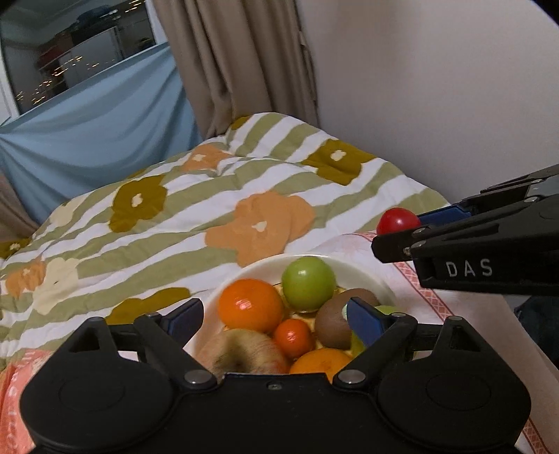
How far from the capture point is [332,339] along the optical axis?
20.6 centimetres

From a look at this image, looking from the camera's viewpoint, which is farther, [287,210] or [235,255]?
[287,210]

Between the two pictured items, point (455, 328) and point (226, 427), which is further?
point (455, 328)

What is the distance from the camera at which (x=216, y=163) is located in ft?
3.147

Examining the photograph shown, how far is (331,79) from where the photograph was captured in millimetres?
1034

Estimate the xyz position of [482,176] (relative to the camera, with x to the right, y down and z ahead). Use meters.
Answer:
(0.639, -0.204, 0.596)

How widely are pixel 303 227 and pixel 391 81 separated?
66.7cm

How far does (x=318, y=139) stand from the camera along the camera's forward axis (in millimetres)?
896

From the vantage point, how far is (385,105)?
846mm

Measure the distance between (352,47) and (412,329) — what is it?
3.671ft

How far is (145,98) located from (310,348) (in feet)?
4.510

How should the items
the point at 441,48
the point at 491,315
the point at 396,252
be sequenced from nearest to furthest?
the point at 396,252
the point at 491,315
the point at 441,48

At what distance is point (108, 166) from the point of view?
45.35 inches

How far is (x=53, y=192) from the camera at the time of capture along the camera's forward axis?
41.35 inches

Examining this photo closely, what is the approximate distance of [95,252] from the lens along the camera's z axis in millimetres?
687

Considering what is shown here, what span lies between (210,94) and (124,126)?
0.509 metres

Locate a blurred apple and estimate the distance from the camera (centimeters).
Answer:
(241, 353), 17.4 centimeters

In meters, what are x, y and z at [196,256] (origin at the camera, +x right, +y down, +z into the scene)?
(-0.187, 0.033, 0.605)
